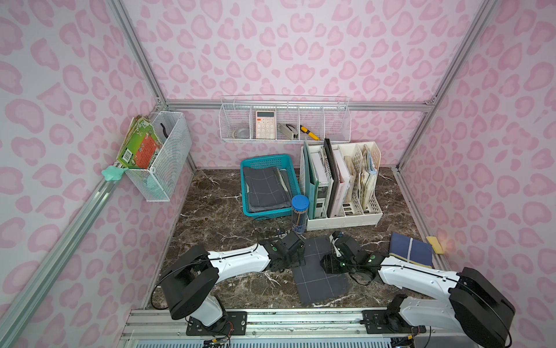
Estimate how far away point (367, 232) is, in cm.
97.6
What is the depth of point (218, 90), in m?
0.943
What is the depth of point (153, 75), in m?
0.868
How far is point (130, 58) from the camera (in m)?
0.782
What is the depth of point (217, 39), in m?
0.798
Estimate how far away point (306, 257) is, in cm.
88.5
